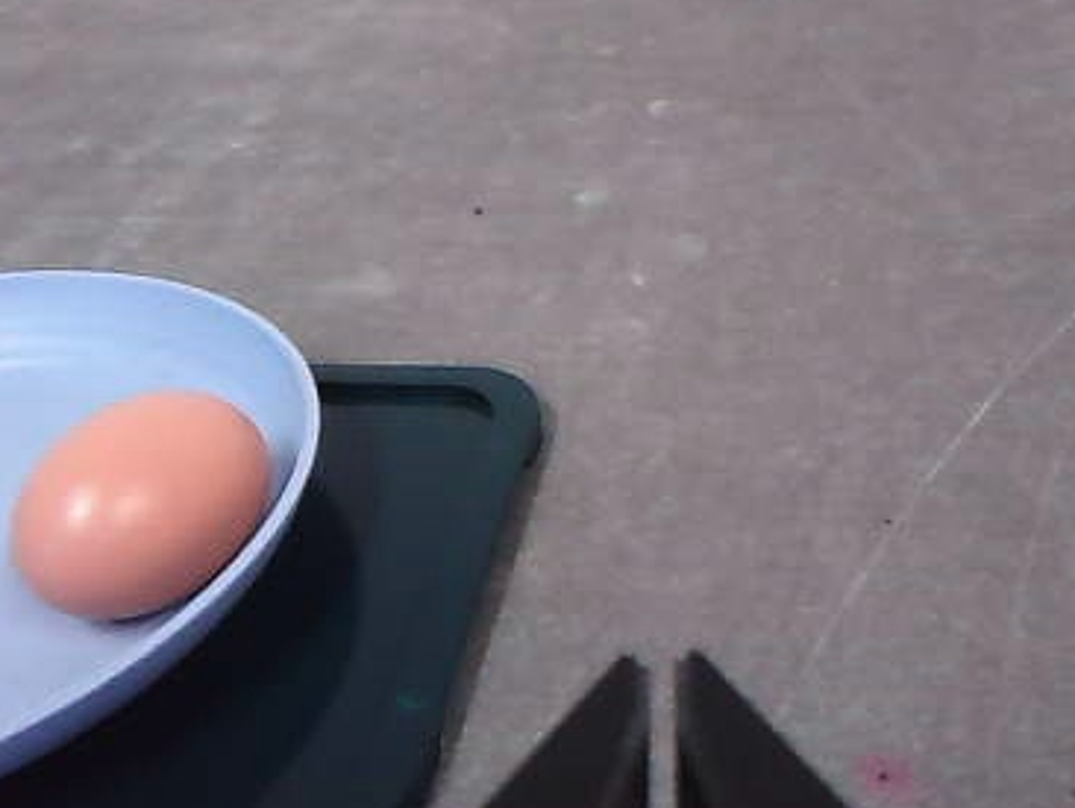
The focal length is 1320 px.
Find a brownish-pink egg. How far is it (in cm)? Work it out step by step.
Location: (145, 498)
Edges: (46, 597), (233, 410)
Size in the image = √((233 - 46)² + (597 - 410)²) = 264 px
True size ≈ 5.4 cm
Depth = focal length · true size / size in the image = 1320 · 5.4 / 264 = 27.0 cm
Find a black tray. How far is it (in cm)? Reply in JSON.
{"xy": [274, 762], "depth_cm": 26.3}
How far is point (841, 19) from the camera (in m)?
0.62
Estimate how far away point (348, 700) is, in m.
0.28
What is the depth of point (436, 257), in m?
0.45
